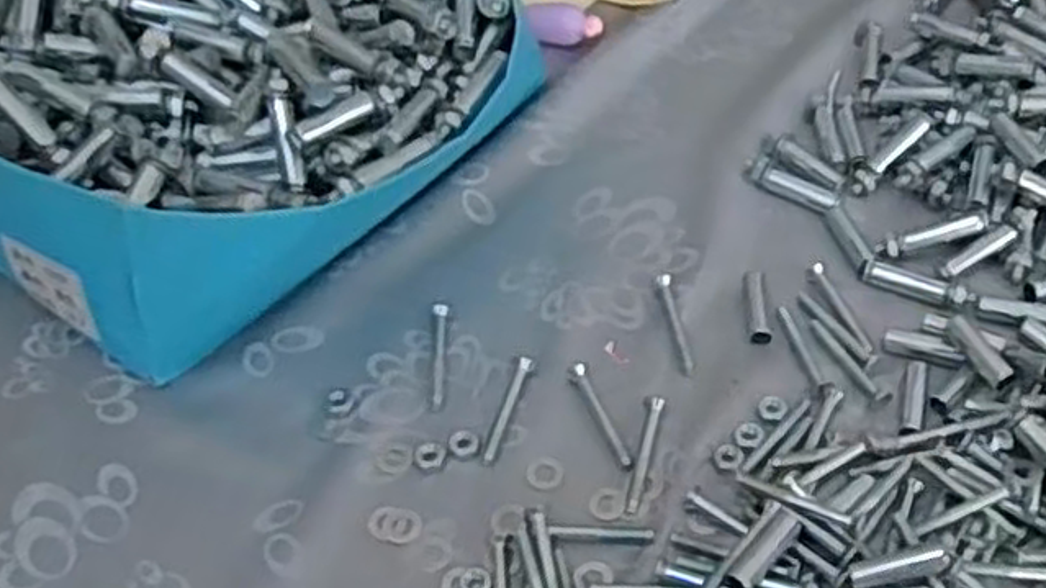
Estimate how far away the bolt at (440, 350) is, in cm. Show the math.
Endpoints: (441, 302), (440, 411)
Real span ≈ 5.1 cm
Span in the image = √((441 - 440)² + (411 - 302)²) = 109 px
Focal length ≈ 1110 px
Distance = focal length × real span / span in the image = 1110 × 5.1 / 109 = 51.9 cm
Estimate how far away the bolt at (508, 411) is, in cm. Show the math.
Endpoints: (528, 357), (485, 465)
Real span ≈ 5.3 cm
Span in the image = √((528 - 485)² + (465 - 357)²) = 116 px
Distance = focal length × real span / span in the image = 1110 × 5.3 / 116 = 50.7 cm
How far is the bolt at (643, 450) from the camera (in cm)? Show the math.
Endpoints: (658, 396), (632, 516)
Real span ≈ 5.5 cm
Span in the image = √((658 - 632)² + (516 - 396)²) = 123 px
Distance = focal length × real span / span in the image = 1110 × 5.5 / 123 = 49.6 cm
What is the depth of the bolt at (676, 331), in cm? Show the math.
Endpoints: (661, 273), (686, 376)
Real span ≈ 5.1 cm
Span in the image = √((686 - 661)² + (376 - 273)²) = 106 px
Distance = focal length × real span / span in the image = 1110 × 5.1 / 106 = 53.4 cm
